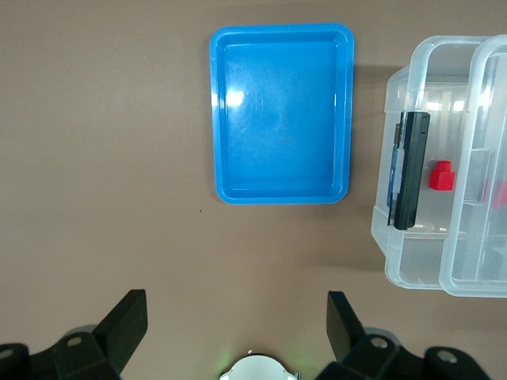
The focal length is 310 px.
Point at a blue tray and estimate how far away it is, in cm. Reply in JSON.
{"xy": [281, 36], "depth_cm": 56.0}
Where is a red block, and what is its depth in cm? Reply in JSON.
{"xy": [441, 176], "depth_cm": 58.9}
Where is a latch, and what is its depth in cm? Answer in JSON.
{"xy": [411, 169], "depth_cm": 45.5}
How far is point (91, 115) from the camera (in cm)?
62.2
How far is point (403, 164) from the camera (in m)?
0.459
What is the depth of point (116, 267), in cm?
69.6
